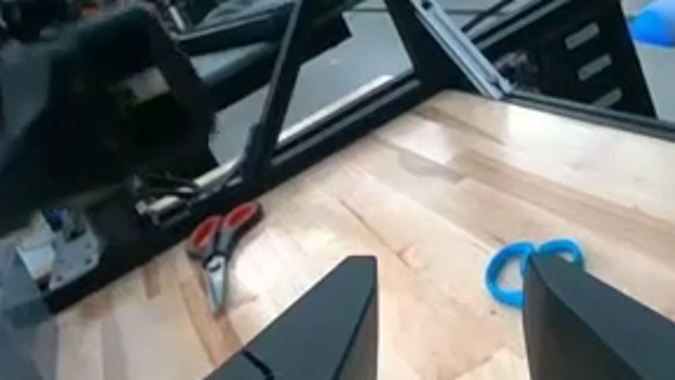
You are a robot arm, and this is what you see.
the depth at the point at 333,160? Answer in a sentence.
The picture puts the point at 333,160 at a depth of 29.3 inches.
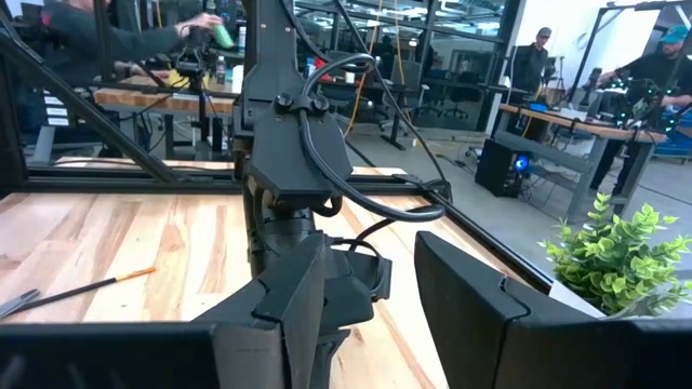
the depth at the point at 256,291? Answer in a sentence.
The picture puts the point at 256,291 at a depth of 2.7 inches.
